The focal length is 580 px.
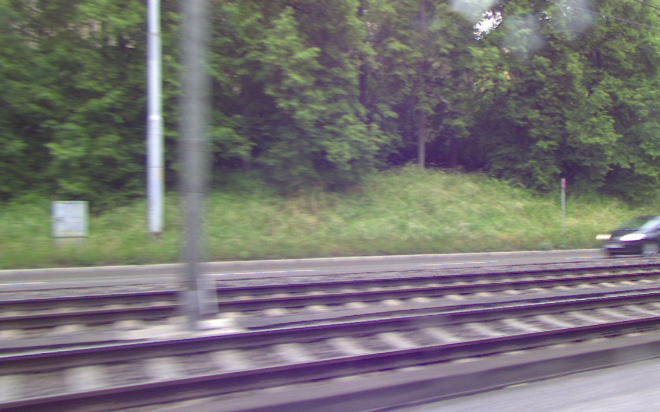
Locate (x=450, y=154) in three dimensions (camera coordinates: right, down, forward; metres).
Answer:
(8.00, -3.26, 38.01)

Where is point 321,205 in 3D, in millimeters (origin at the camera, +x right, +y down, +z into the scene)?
(-302, -9, 22894)

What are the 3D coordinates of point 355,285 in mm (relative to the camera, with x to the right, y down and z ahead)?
(496, 1435, 11041)

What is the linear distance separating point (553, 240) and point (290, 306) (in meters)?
18.8

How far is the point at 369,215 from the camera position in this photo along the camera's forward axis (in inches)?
903

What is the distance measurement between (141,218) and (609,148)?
80.3 feet

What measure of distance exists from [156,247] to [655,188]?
2930cm

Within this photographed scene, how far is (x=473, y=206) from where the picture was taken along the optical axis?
25.6m

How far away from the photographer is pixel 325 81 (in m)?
24.6

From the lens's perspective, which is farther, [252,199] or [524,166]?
[524,166]

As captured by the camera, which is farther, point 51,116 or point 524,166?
point 524,166

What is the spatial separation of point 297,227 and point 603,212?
17.0 meters

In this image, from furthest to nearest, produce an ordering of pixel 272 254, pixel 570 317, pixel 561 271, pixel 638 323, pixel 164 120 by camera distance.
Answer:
pixel 164 120
pixel 272 254
pixel 561 271
pixel 570 317
pixel 638 323

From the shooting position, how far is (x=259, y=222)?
67.4ft

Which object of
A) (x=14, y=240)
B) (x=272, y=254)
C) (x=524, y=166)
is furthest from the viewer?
(x=524, y=166)

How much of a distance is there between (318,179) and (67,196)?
9.51m

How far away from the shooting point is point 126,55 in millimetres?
21405

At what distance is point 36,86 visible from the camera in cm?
1962

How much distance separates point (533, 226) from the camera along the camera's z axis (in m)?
25.5

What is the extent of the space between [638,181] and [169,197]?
2427 cm

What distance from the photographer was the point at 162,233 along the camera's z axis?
60.9ft

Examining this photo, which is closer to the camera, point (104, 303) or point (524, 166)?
point (104, 303)

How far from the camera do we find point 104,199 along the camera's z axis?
19628 mm
